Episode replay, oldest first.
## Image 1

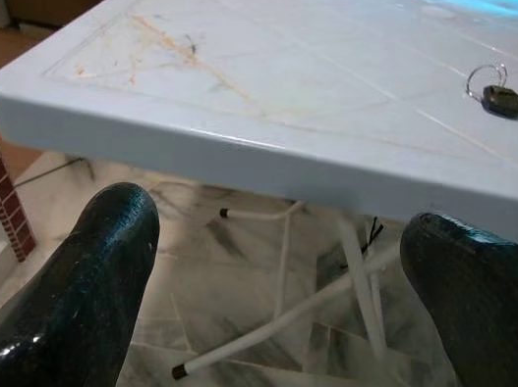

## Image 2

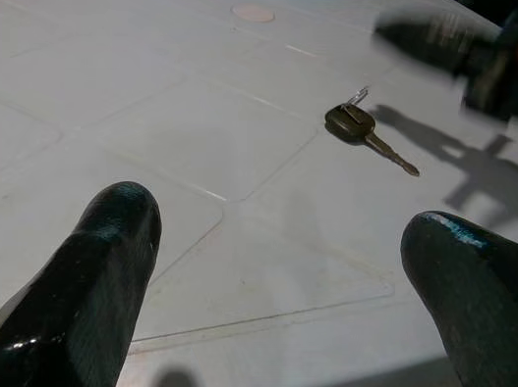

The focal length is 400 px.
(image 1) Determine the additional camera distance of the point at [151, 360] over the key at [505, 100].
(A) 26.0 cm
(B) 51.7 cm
B
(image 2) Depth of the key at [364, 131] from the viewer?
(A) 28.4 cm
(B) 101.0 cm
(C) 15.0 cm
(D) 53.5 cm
A
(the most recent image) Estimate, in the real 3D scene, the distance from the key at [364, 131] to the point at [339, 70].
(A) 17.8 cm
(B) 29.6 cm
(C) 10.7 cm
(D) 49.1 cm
C
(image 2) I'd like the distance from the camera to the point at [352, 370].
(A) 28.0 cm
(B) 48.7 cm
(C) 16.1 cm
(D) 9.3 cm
C
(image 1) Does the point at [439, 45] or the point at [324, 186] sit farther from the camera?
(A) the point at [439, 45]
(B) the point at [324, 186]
A
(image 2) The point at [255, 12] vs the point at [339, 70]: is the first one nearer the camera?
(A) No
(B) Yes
A
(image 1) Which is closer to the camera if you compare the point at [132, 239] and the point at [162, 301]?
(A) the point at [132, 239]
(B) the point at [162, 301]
A
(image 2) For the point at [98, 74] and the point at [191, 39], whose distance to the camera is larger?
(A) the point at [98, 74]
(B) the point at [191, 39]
B
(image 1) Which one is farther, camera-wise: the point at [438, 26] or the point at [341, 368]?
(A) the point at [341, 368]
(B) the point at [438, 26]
A
